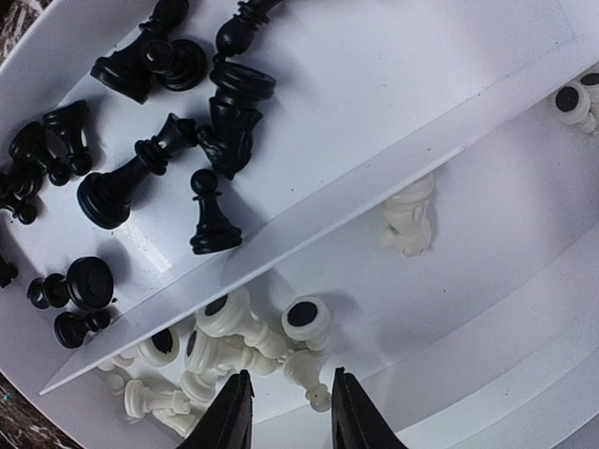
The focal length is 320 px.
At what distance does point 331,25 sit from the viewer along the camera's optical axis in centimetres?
8.0

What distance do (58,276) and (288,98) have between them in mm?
106

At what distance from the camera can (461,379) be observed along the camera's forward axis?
0.312ft

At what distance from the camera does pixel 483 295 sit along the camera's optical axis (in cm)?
10.9

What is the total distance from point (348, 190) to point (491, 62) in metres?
0.067

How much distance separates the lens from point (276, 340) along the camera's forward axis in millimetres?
109

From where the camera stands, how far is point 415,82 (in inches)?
3.32

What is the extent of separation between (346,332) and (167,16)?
120 millimetres

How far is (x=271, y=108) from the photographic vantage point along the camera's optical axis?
8.8 cm

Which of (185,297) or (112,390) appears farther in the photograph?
(112,390)

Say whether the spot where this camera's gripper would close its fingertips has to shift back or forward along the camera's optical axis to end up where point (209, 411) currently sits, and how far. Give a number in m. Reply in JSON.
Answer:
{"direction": "back", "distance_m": 0.023}

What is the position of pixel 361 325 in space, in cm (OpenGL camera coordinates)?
(2.6, -3.7, -11.3)

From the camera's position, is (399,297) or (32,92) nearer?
(32,92)

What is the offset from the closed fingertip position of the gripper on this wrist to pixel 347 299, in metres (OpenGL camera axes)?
(0.020, 0.026, -0.015)

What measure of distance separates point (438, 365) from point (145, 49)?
0.139 metres

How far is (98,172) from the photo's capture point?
9.4cm

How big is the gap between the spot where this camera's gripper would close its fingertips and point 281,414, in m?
0.047

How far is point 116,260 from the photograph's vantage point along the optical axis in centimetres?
10.4

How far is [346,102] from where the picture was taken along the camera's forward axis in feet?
0.286

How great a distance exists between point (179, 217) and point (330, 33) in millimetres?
73

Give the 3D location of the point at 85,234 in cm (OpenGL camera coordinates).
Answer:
(-7.5, -0.3, -10.1)

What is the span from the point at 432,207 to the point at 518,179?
36mm

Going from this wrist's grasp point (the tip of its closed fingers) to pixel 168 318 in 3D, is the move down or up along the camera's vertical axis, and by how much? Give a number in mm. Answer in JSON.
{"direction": "up", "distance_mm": 27}

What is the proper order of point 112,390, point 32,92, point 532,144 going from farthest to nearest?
point 112,390
point 532,144
point 32,92

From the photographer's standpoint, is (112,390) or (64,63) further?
(112,390)

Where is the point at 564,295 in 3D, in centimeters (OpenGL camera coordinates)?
(10.3, -2.6, -8.8)

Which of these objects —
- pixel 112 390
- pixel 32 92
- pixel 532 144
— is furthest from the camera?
pixel 112 390
